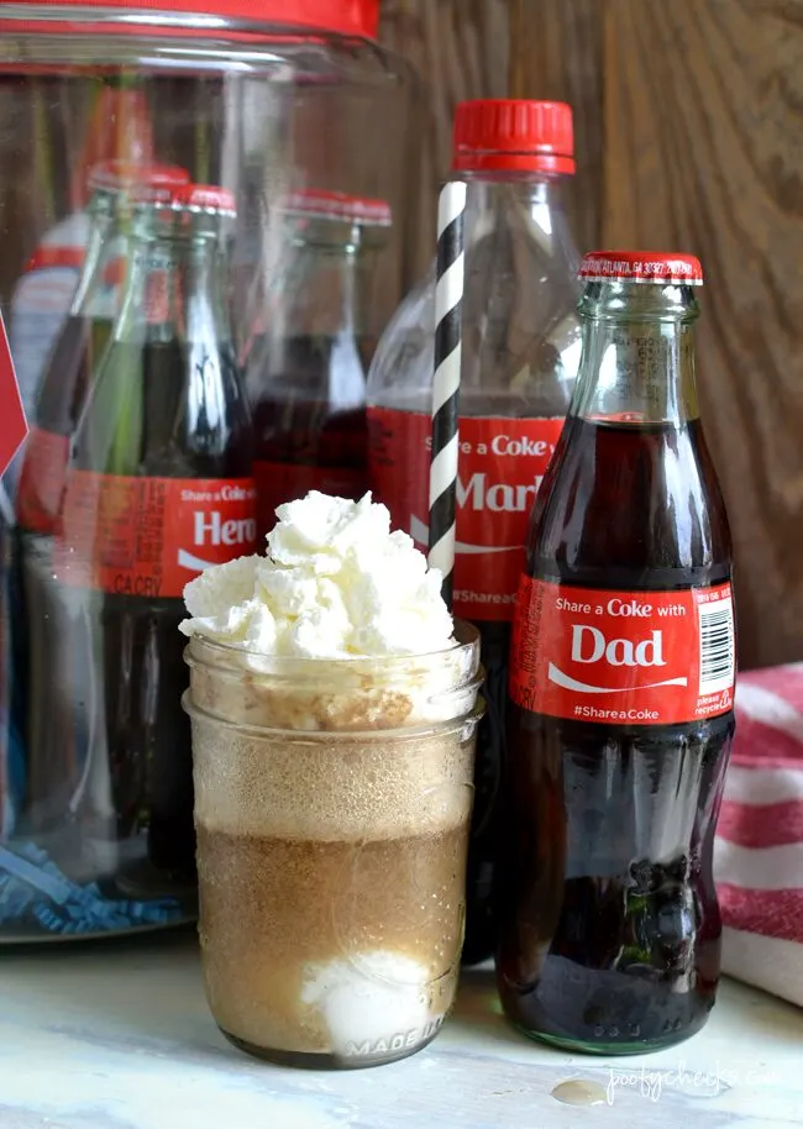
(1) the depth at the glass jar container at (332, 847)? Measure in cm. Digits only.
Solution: 50.4
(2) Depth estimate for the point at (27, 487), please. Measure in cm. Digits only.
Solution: 56.7
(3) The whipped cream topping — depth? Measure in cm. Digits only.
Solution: 50.7
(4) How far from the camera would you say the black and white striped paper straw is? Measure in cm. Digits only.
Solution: 53.4
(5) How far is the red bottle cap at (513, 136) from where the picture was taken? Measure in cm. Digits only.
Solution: 55.4
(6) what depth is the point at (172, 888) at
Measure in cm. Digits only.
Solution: 57.8
